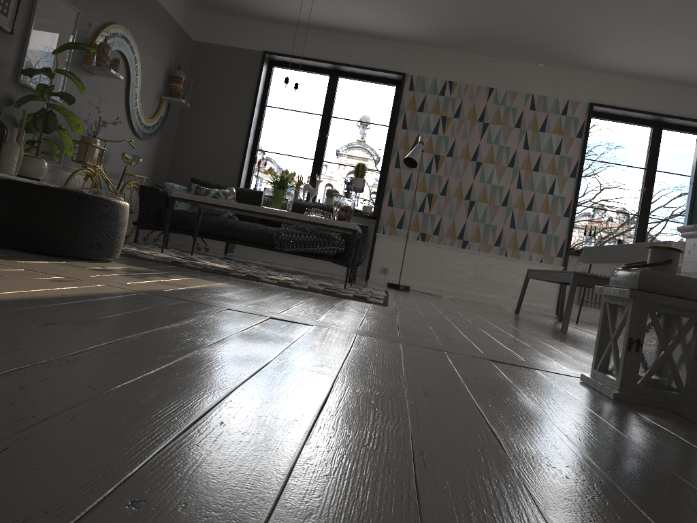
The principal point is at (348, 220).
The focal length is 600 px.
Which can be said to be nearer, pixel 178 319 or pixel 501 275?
pixel 178 319

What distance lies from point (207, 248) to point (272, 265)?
1068mm

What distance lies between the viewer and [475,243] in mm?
7330

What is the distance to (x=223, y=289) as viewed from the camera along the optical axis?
2.92 metres

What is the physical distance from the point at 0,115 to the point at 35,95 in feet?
1.27

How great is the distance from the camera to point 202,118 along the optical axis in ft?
25.2

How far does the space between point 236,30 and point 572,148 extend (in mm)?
4465

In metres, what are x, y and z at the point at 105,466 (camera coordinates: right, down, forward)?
(-0.26, 0.27, 0.65)

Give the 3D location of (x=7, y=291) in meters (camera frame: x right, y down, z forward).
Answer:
(-0.95, 0.20, 1.67)

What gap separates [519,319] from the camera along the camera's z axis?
16.5 feet

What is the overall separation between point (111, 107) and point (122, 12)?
921 mm

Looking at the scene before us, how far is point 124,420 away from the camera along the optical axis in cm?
80

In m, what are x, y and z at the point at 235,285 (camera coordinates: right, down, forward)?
(-0.61, 0.35, 3.22)

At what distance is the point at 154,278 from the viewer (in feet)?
9.25

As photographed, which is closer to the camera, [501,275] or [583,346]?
[583,346]

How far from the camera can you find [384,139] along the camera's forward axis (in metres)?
38.7

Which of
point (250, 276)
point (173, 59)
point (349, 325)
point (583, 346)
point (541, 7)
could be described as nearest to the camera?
point (349, 325)

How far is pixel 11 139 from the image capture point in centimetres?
421

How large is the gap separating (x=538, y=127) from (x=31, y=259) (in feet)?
20.2

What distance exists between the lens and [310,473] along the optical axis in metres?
0.74

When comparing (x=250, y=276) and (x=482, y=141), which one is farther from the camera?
(x=482, y=141)

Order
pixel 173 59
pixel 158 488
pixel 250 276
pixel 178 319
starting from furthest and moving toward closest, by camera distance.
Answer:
1. pixel 173 59
2. pixel 250 276
3. pixel 178 319
4. pixel 158 488

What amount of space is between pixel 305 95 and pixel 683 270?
38247mm
